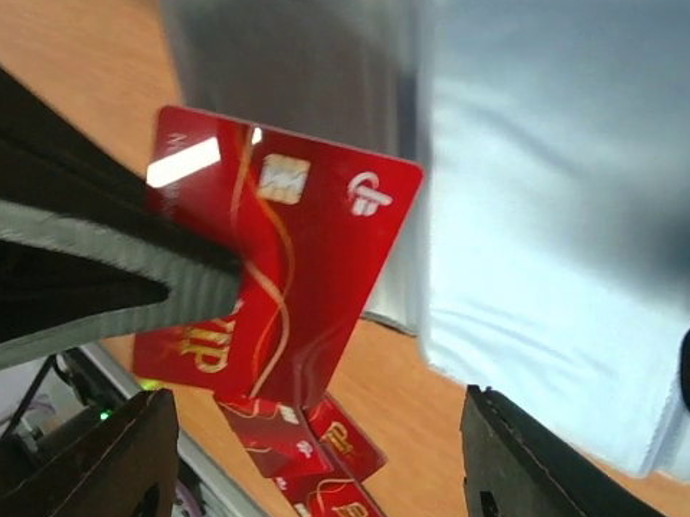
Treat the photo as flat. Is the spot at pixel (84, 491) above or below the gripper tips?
Below.
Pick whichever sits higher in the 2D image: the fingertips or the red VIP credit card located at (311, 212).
The red VIP credit card located at (311, 212).
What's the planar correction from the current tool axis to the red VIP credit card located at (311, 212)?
Left 0.2 centimetres, up 2.2 centimetres.
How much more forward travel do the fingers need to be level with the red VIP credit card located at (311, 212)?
3.5 centimetres.
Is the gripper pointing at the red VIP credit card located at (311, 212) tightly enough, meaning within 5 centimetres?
Yes.
